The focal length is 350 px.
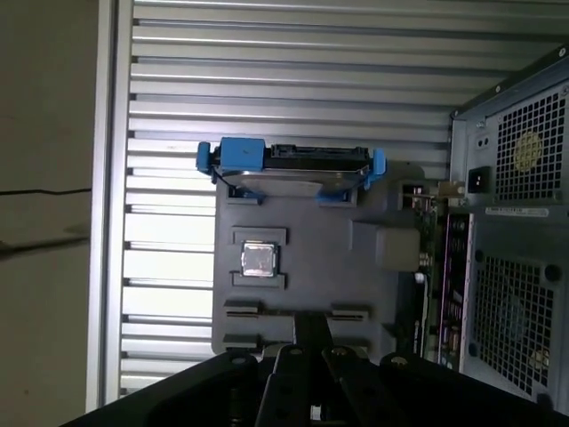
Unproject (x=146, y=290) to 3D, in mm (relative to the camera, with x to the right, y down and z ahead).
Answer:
(-149, 78, 375)

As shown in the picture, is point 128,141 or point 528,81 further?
point 128,141

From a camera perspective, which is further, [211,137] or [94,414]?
[211,137]

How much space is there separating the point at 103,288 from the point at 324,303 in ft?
0.778

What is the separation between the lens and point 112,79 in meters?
0.373

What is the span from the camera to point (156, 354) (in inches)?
14.81

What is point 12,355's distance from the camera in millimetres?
1197

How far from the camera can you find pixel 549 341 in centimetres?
21.9

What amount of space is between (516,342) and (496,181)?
0.136 m

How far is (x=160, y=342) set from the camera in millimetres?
376

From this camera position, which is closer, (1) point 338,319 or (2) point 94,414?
(2) point 94,414

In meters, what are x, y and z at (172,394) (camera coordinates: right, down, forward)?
(-0.029, 0.045, 0.088)

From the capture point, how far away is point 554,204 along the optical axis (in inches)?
9.32

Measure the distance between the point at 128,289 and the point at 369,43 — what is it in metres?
0.367

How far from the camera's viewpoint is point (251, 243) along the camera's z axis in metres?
0.355

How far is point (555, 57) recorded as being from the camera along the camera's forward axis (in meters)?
0.224

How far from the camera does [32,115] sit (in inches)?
46.34

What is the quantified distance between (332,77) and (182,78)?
159mm

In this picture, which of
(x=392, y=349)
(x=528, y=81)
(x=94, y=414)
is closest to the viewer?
(x=94, y=414)

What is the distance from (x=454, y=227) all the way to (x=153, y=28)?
0.375 meters

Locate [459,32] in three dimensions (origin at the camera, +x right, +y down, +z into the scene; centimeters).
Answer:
(18.5, -19.7, 36.9)

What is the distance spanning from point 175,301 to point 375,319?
213 mm

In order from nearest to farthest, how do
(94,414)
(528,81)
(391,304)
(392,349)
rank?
(94,414), (528,81), (392,349), (391,304)
